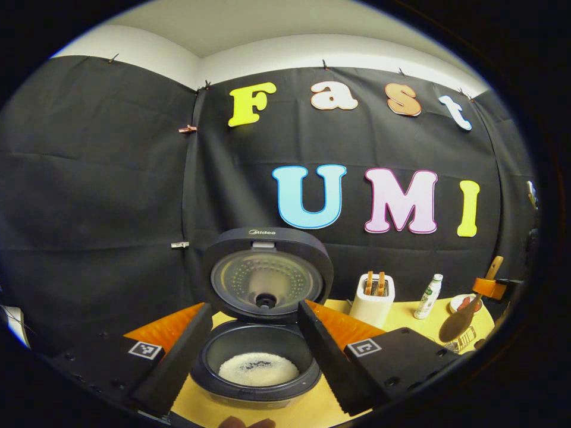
How far is pixel (341, 209) from where the picture was taken? Tell me briefly.
=> Around 77.9 centimeters.
How far is pixel (241, 107) from where the picture was taken? Tell me briefly.
=> Around 86.8 centimeters.
How far is pixel (198, 131) from where the picture was taken? Tell me briefly.
=> Around 93.8 centimeters.
